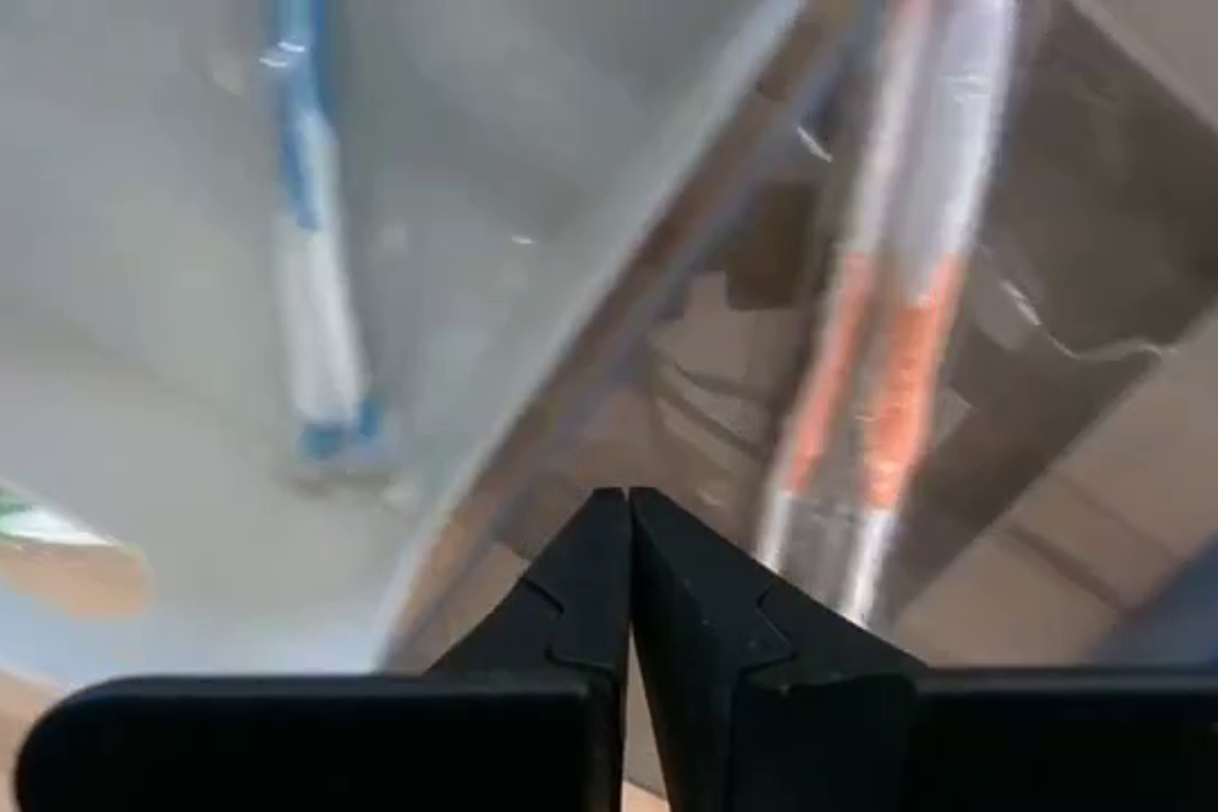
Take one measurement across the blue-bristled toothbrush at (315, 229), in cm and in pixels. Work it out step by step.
Real size ≈ 1.6 cm
Edge pixels: (277, 234), (344, 226)
Apparent size = √((344 − 277)² + (234 − 226)²) = 67 px
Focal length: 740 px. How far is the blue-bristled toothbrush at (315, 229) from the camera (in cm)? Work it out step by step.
Depth = focal length × real size / apparent size = 740 × 1.6 / 67 = 17.7 cm
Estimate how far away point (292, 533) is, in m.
0.17
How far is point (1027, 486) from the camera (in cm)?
18.9
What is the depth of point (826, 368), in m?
0.18
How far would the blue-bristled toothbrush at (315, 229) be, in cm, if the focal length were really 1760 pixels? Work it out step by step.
Depth = focal length × real size / apparent size = 1760 × 1.6 / 67 = 42.0 cm
